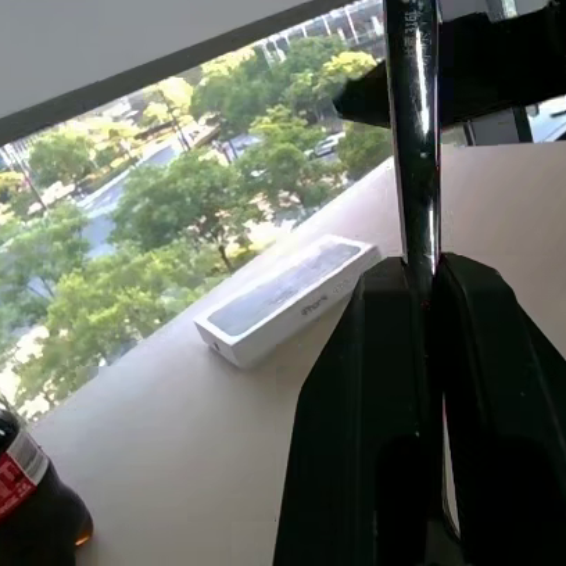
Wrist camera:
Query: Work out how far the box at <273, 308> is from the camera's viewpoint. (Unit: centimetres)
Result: Approx. 49.0cm.
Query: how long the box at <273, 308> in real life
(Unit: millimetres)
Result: Approx. 170mm.
